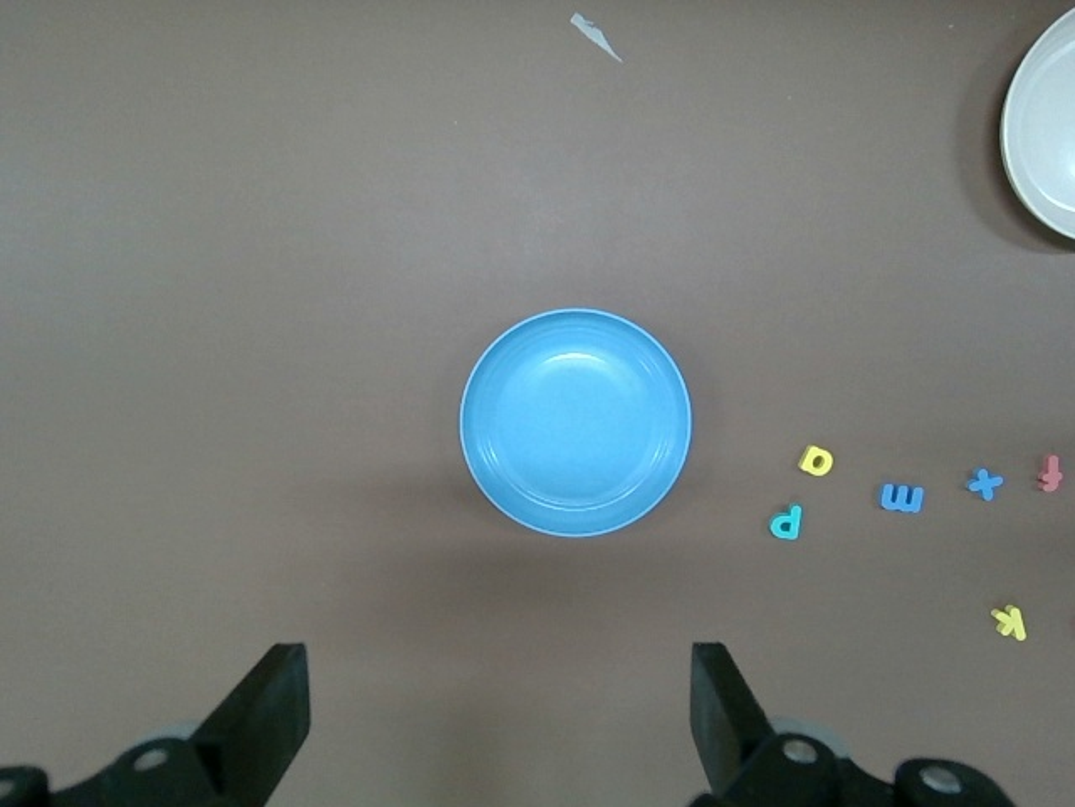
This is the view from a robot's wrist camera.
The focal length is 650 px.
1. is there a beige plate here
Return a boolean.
true
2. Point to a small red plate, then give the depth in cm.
not in view
